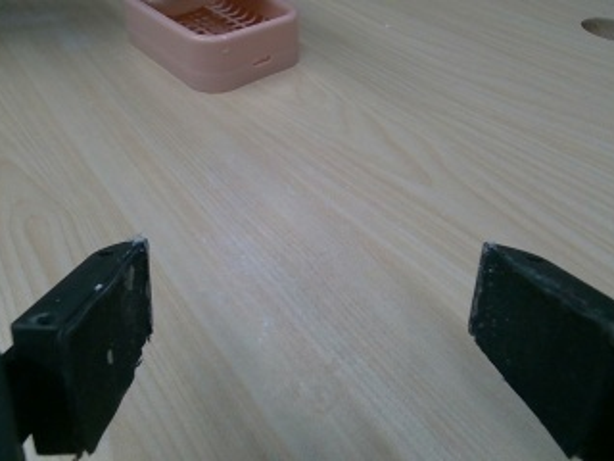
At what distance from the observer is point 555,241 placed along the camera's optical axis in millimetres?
193

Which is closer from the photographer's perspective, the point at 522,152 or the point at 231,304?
the point at 231,304

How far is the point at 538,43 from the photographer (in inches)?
13.02

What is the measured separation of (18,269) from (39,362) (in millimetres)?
125

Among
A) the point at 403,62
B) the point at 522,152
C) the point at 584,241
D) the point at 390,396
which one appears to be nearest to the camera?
the point at 390,396

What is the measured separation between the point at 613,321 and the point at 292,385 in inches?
3.78

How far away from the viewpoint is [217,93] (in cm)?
25.9

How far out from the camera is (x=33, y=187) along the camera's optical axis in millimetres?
193

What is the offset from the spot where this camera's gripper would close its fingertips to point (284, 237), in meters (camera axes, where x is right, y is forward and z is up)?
(-0.009, 0.070, 0.003)

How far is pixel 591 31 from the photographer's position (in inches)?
13.91

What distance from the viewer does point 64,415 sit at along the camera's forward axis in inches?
2.53

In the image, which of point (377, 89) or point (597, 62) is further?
point (597, 62)

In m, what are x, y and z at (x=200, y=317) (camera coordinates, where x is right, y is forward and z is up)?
(-0.040, 0.153, -0.033)

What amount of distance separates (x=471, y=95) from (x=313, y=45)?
0.390 ft

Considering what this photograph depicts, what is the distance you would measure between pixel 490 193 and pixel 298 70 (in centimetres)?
15.1

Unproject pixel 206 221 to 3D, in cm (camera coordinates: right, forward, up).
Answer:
(-4.6, 18.5, 0.4)

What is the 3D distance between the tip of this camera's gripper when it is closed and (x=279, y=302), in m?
0.053

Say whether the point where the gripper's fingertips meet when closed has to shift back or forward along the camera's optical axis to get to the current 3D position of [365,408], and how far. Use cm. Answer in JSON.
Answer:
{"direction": "forward", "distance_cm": 2.3}

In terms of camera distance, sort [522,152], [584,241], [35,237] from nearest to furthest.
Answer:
[35,237] → [584,241] → [522,152]

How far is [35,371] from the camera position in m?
0.062

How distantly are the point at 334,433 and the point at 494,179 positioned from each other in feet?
0.497

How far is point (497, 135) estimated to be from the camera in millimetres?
246

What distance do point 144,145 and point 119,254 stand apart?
152mm

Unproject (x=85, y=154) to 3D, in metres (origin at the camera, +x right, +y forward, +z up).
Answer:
(-0.118, 0.211, 0.040)

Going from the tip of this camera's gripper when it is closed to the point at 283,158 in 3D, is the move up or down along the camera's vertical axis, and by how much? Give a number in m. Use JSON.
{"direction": "up", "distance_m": 0.044}

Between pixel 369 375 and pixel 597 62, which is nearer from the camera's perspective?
pixel 369 375

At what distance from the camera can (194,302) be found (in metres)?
0.157
